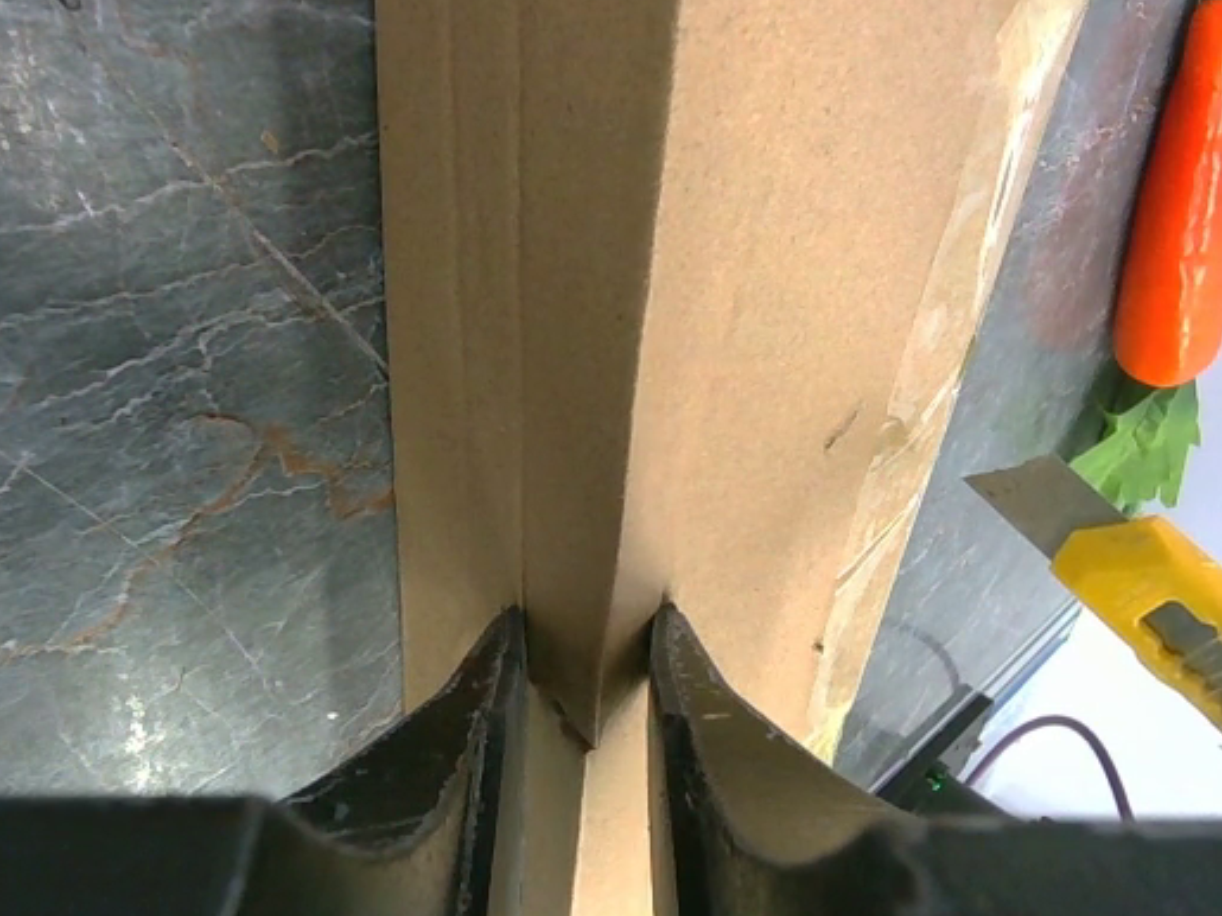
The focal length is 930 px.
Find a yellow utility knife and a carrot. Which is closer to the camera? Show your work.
Yellow utility knife: pixel (1211, 641), depth ≈ 15.4 cm
Carrot: pixel (1173, 288), depth ≈ 37.8 cm
Comparison: 15.4 < 37.8
Closer: yellow utility knife
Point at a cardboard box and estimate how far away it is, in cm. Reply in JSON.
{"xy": [705, 181], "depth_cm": 9.4}
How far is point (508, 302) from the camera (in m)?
0.111
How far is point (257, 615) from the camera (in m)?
0.144
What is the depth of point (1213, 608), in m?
0.152
